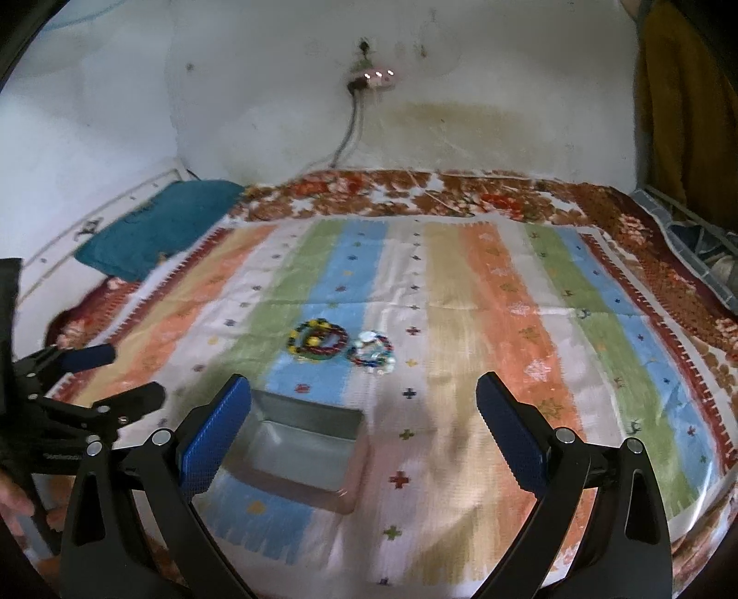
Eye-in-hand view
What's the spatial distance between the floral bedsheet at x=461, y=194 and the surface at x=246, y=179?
35.4 inches

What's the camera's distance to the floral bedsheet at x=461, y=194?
33.7 inches

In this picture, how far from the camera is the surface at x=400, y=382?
14.0 inches

